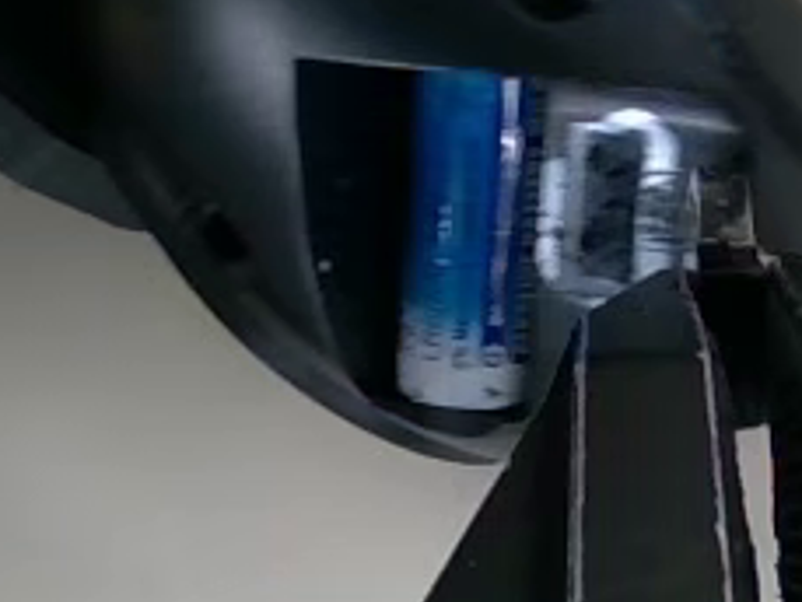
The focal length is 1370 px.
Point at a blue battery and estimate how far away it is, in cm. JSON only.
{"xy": [464, 337], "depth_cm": 13.1}
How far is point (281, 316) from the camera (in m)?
0.13
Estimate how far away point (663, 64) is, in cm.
11.7
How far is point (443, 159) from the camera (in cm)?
12.7
